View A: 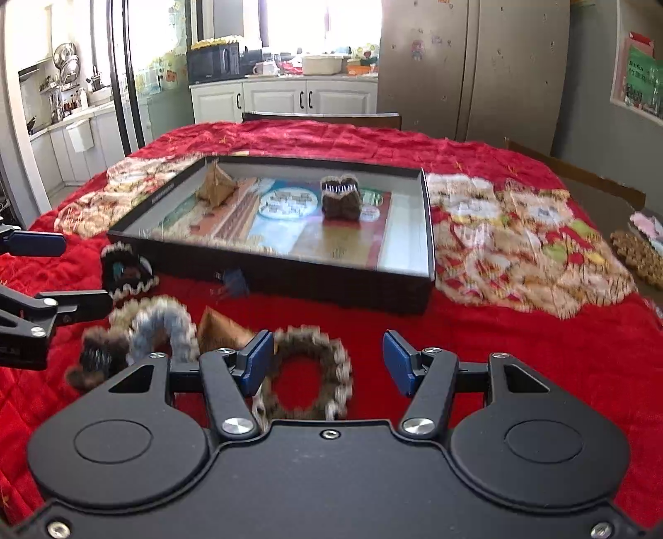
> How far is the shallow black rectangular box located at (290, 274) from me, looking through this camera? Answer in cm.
23.3 cm
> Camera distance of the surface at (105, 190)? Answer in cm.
44.2 cm
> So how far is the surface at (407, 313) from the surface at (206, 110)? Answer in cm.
223.3 cm
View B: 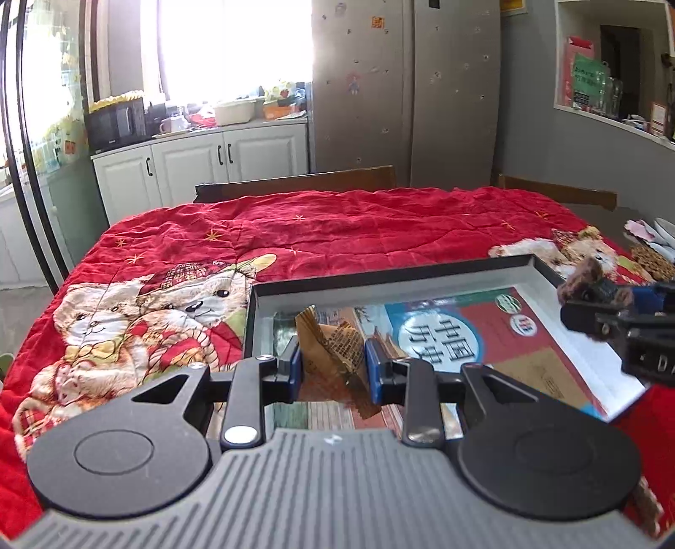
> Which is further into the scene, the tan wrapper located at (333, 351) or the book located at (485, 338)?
The book
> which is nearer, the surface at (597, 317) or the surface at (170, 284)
The surface at (597, 317)
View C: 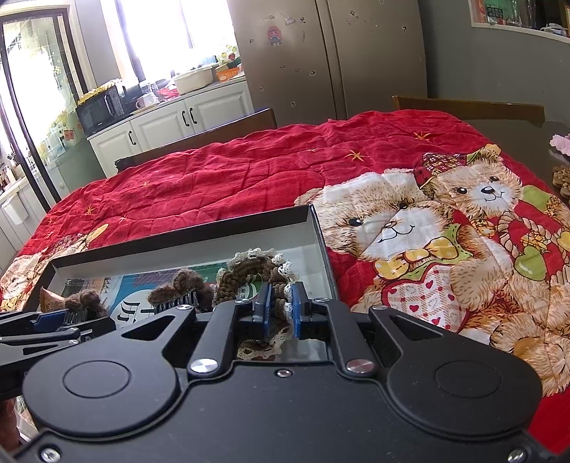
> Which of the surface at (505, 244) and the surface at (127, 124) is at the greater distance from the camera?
The surface at (127, 124)
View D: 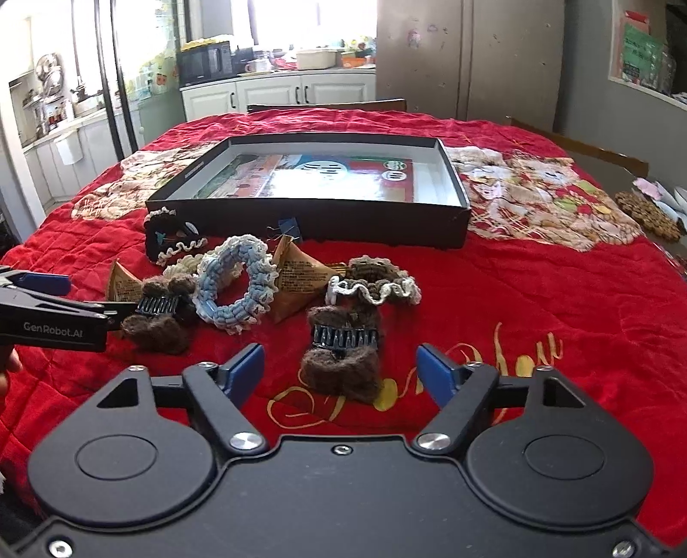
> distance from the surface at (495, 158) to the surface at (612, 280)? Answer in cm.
29.2 cm
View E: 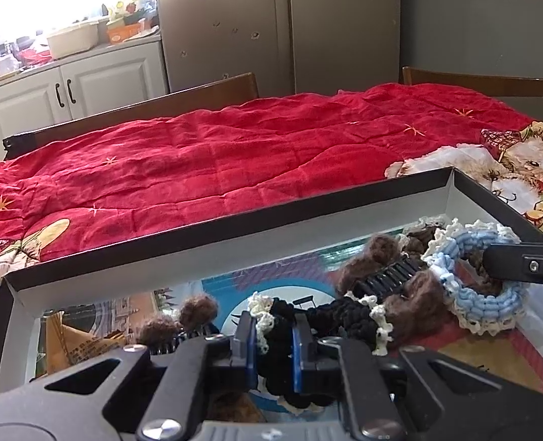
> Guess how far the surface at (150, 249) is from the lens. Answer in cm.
21.1 cm
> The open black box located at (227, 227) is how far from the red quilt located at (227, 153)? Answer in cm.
16.8 cm
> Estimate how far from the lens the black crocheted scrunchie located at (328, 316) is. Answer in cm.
14.5 cm
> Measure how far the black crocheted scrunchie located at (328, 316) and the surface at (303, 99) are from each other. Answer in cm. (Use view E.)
41.2 cm
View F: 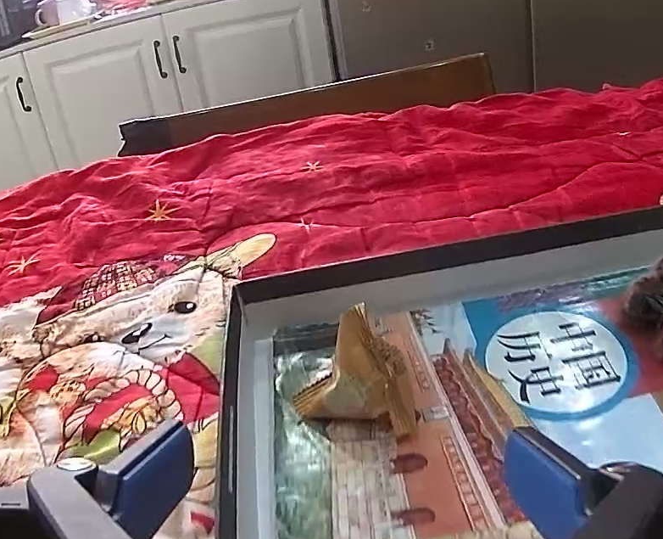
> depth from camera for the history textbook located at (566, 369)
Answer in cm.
29.2 cm
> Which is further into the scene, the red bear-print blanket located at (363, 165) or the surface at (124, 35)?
The surface at (124, 35)
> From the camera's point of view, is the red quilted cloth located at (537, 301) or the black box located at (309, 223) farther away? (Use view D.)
The black box
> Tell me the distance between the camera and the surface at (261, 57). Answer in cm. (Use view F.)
170.5 cm
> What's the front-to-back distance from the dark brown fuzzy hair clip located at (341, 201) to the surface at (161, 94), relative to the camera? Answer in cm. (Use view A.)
143.4 cm
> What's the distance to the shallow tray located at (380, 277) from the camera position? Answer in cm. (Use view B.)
29.8 cm
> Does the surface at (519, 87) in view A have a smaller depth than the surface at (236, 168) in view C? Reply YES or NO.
NO
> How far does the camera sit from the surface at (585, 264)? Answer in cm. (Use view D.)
25.1 cm
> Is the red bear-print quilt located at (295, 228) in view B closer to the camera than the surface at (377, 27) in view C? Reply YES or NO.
YES
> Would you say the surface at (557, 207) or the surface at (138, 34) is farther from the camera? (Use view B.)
The surface at (138, 34)
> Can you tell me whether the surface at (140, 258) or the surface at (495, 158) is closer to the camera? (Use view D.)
The surface at (140, 258)
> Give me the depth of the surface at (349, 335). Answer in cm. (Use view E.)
13.8 cm
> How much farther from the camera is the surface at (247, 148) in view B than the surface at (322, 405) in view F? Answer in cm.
129.6 cm
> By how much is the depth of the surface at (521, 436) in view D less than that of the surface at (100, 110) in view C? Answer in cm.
141.6 cm
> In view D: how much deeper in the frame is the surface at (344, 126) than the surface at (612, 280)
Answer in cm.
33.7 cm
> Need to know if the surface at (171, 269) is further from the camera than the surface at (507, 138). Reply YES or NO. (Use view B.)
NO
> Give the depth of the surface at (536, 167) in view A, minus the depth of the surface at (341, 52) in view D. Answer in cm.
-116.3 cm
